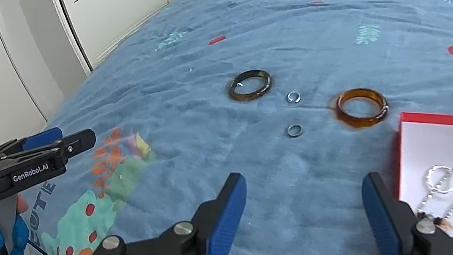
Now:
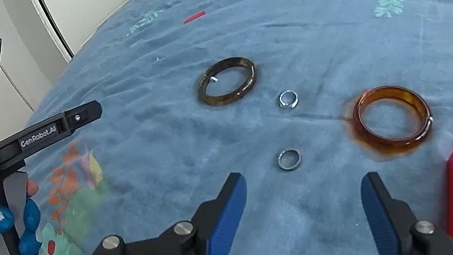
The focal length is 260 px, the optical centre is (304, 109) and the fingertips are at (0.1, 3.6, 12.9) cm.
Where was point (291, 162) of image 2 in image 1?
[296, 132]
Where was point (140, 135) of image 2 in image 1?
[183, 120]
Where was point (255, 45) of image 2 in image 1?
[268, 62]
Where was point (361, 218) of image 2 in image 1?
[340, 161]
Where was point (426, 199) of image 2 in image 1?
[380, 150]
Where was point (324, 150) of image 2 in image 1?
[317, 125]
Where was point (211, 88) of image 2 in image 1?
[238, 89]
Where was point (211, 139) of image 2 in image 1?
[241, 121]
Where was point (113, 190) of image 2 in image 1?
[161, 157]
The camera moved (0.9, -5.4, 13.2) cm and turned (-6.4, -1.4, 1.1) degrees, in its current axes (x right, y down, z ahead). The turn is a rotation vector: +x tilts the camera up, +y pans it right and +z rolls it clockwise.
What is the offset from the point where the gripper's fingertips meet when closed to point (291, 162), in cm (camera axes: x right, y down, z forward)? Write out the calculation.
In image 1: (296, 132)
Lens distortion: small
Without the rotation = (296, 132) rotated by (6.4, 1.4, -1.1) degrees = (303, 103)
Parallax in y = 103 - 162 = -59 px
Pixels from centre = 103 - 109 = -6 px
Depth = (focal length * move down - pixels from centre * move ahead) / parallax = (260 * (-5.4) - (-6) * 13.2) / (-59) = (-1404 - (-79.2)) / (-59) = -1324.8 / (-59) = 22.5 cm
Right of the camera = (x - centre x) * depth / focal length = (291 - 304) * 22.5 / 260 = -1.1 cm
Down from the camera = (y - centre y) * depth / focal length = (162 - 109) * 22.5 / 260 = 4.6 cm
Offset = (right, down, depth) - fingertips = (-1.1, 4.6, 22.5) - (0.1, 3.6, 12.9) = (-1.2, 1.0, 9.6) cm
Between the fingers? no
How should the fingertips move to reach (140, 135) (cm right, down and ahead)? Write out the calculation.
In image 1: (183, 120)
Lens distortion: too large to triangulate
Depth ≈ 26.8 cm
Right of the camera ≈ -19.8 cm
Down from the camera ≈ 3.2 cm
Offset = (right, down, depth) - fingertips = (-19.8, 3.2, 26.8) - (0.1, 3.6, 12.9) = (-19.9, -0.4, 13.9) cm
Between the fingers? no
